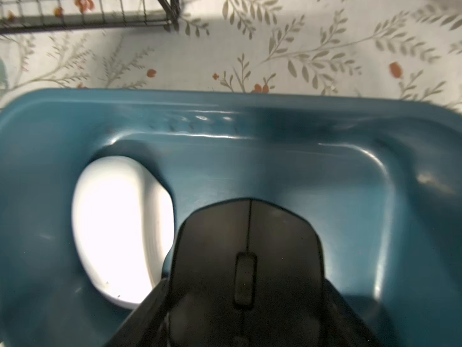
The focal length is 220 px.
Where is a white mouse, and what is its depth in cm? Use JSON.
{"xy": [121, 205], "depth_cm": 13.8}
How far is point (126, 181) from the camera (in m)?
0.14
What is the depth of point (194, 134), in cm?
15.2
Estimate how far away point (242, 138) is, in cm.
14.7
